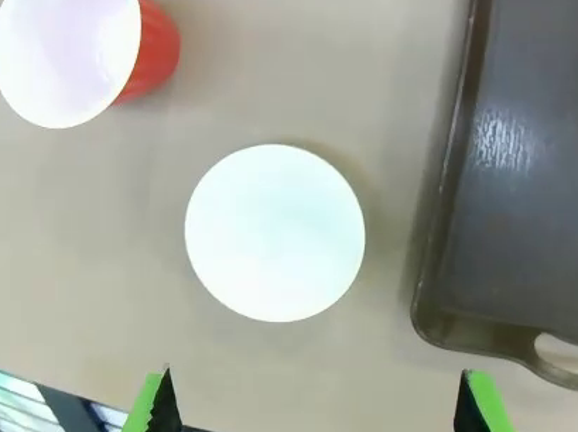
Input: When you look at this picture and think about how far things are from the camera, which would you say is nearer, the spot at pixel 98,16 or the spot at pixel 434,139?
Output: the spot at pixel 98,16
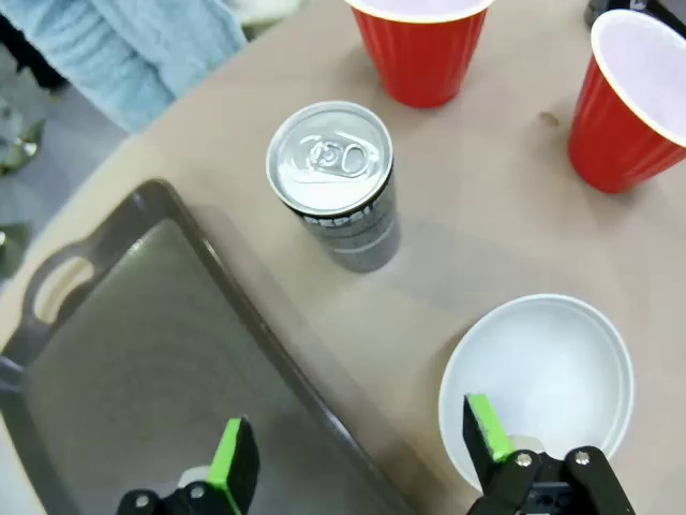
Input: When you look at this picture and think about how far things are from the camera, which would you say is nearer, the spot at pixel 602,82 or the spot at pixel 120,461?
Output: the spot at pixel 602,82
